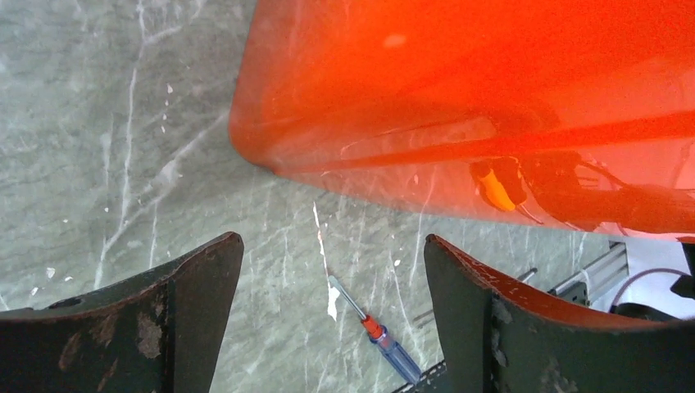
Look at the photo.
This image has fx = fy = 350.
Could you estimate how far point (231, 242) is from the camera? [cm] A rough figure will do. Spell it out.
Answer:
Fourteen centimetres
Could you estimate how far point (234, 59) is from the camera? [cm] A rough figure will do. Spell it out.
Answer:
Twenty-eight centimetres
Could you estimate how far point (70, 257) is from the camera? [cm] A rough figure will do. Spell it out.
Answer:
Twenty-three centimetres
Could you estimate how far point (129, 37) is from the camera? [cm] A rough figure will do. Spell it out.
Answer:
Twenty-four centimetres
